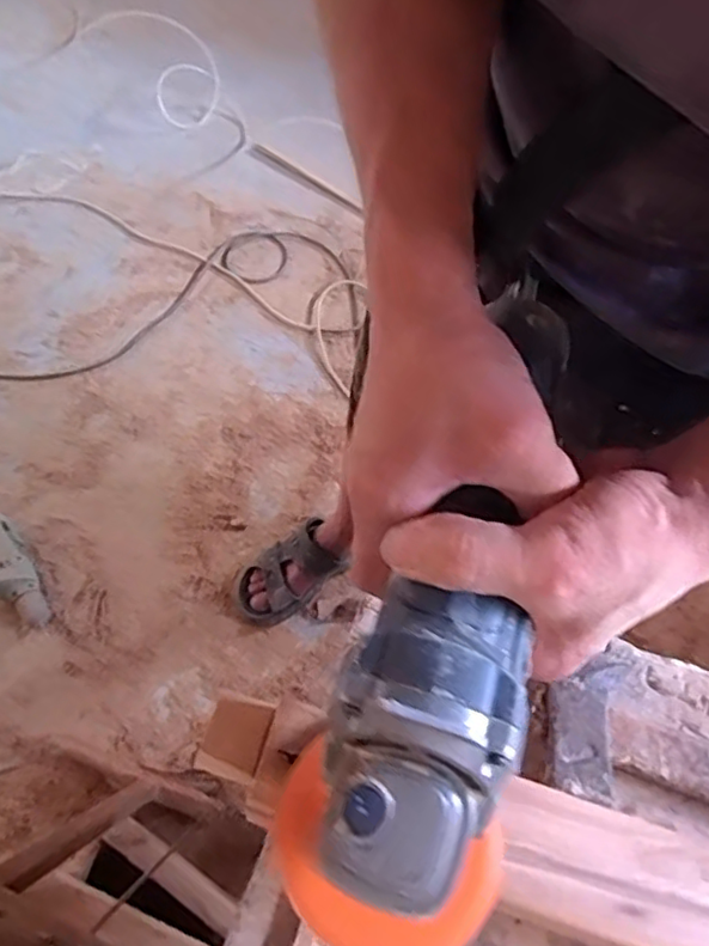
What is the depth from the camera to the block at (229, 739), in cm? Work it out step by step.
Opposite edges: (247, 696), (219, 779)
True span parallel to the image plane ≈ 4.3 cm
Apparent span = √((247 − 219)² + (779 − 696)²) = 88 px
Focal length ≈ 700 px
Depth = focal length × true span / apparent span = 700 × 4.3 / 88 = 34.2 cm
